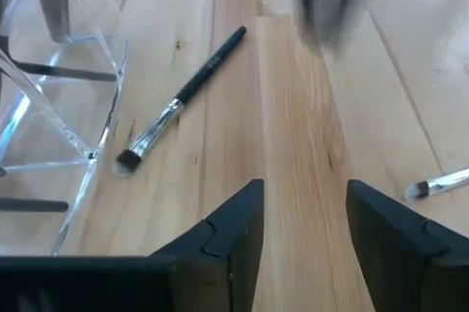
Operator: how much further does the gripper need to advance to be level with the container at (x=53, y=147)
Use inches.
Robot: 2.6 inches.
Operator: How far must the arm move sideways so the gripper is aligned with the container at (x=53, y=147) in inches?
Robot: 5.4 inches left.
